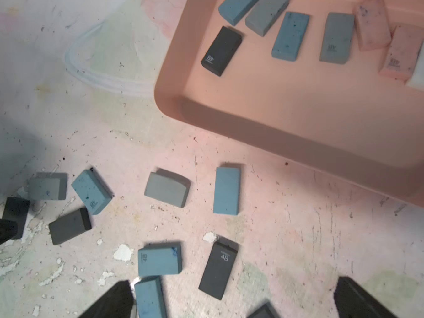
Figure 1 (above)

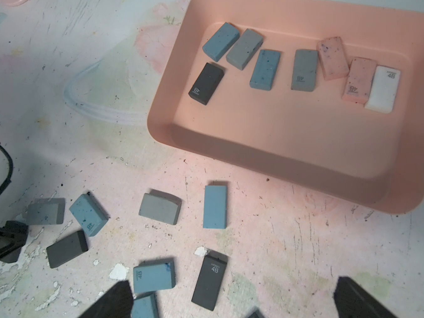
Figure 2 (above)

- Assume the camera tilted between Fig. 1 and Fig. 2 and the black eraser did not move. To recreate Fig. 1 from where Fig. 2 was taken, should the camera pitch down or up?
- Down.
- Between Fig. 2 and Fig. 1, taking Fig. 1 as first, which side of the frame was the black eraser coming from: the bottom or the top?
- The top.
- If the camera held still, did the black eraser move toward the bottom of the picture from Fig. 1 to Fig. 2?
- Yes.
